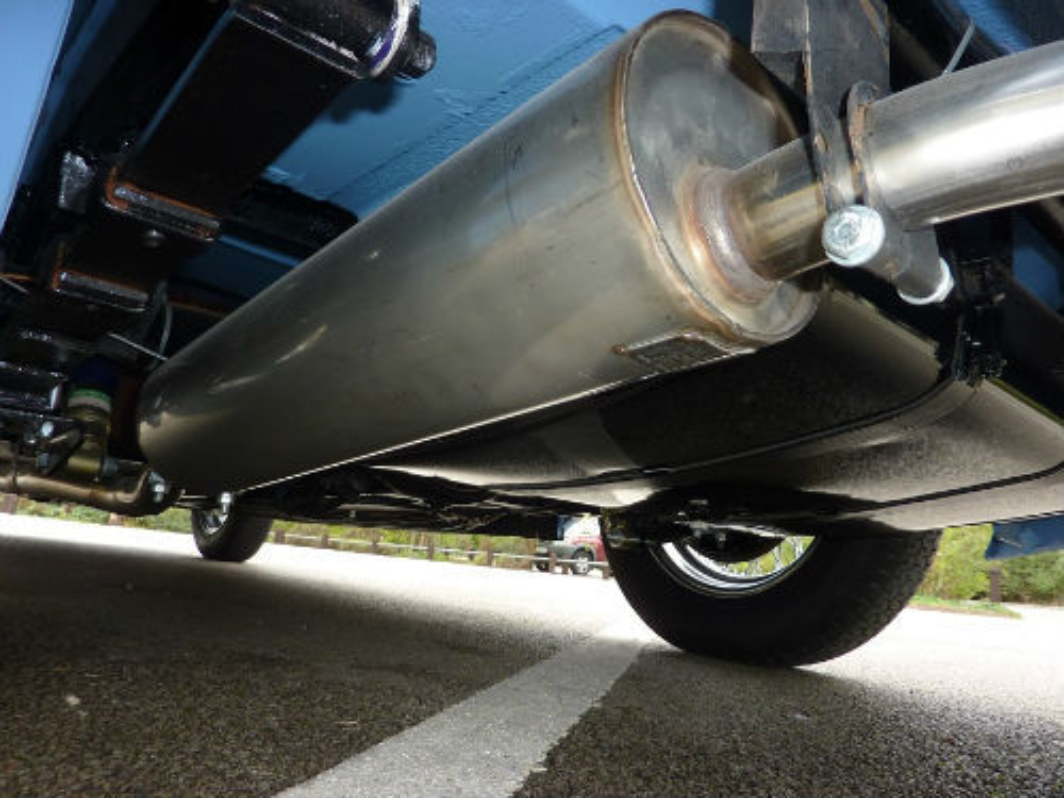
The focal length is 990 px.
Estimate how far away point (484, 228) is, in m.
0.93
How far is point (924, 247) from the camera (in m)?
0.88
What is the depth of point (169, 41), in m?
1.06
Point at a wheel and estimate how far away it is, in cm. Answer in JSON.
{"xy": [771, 592], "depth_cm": 184.8}
